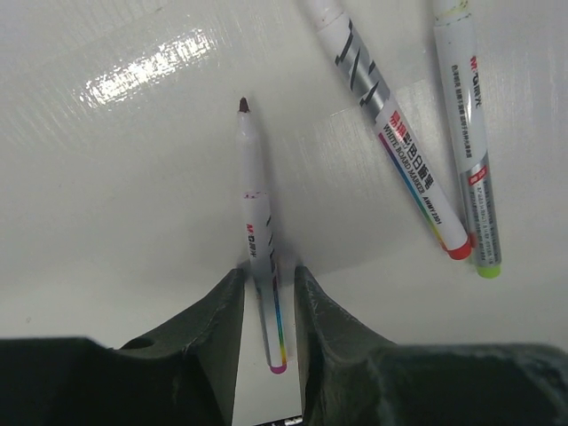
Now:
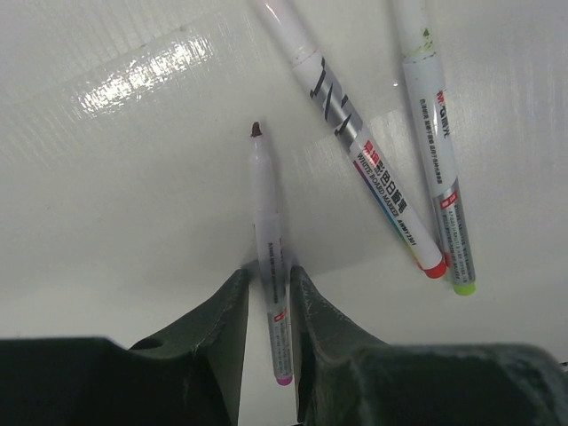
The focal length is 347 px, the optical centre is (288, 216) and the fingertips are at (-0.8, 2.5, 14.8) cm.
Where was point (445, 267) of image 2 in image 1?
[470, 248]
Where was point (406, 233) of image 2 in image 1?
[431, 211]
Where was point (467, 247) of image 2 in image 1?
[494, 226]
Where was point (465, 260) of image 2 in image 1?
[492, 240]
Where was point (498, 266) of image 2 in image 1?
[524, 248]
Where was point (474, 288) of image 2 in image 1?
[499, 271]
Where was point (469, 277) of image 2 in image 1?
[495, 258]
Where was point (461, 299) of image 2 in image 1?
[485, 282]
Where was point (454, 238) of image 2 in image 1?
[482, 216]
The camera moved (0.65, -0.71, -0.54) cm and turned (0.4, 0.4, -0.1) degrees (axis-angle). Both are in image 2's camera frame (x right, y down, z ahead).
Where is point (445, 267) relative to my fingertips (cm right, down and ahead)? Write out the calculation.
Same point in image 1: (470, 248)
Lens distortion: small
Corrected for the turn = (470, 248) rotated by (-0.4, -0.4, 0.1) degrees = (467, 251)
Parallax in x = 467 - 445 = 22 px
Pixels from centre = 467 - 288 = 179 px
Depth = (focal length × move right - pixels from centre × move ahead) / parallax = (347 × 0.65 - 179 × (-0.54)) / 22 = (225.55 - (-96.66)) / 22 = 322.21 / 22 = 14.6 cm
Right of the camera = (x - centre x) × depth / focal length = (445 - 288) × 14.6 / 347 = 6.6 cm
Down from the camera = (y - centre y) × depth / focal length = (267 - 216) × 14.6 / 347 = 2.1 cm
Offset = (right, down, depth) - fingertips = (6.6, 2.1, 14.6) - (-0.8, 2.5, 14.8) = (7.4, -0.4, -0.2) cm
Between the fingers? no
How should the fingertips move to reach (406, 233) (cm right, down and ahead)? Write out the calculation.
Same point in image 1: (431, 211)
Lens distortion: small
Corrected for the turn = (431, 211) rotated by (-0.4, -0.4, 0.1) degrees = (428, 214)
Parallax in x = 428 - 406 = 22 px
Pixels from centre = 428 - 288 = 140 px
Depth = (focal length × move right - pixels from centre × move ahead) / parallax = (347 × 0.65 - 140 × (-0.54)) / 22 = (225.55 - (-75.6)) / 22 = 301.15 / 22 = 13.7 cm
Right of the camera = (x - centre x) × depth / focal length = (406 - 288) × 13.7 / 347 = 4.7 cm
Down from the camera = (y - centre y) × depth / focal length = (233 - 216) × 13.7 / 347 = 0.7 cm
Offset = (right, down, depth) - fingertips = (4.7, 0.7, 13.7) - (-0.8, 2.5, 14.8) = (5.5, -1.8, -1.1) cm
Between the fingers? no
